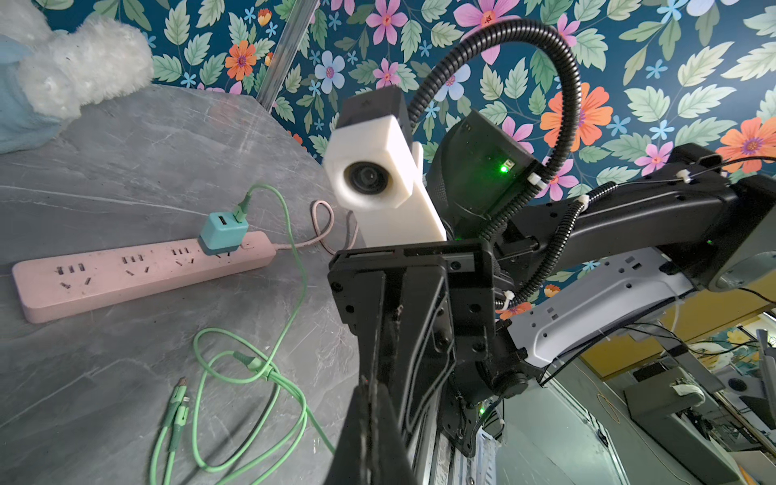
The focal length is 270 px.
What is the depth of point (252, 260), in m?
0.361
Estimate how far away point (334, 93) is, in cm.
71.0
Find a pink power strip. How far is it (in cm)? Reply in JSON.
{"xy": [76, 283], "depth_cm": 22.9}
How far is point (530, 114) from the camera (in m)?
0.587
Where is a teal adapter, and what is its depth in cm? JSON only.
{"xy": [222, 235], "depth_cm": 30.5}
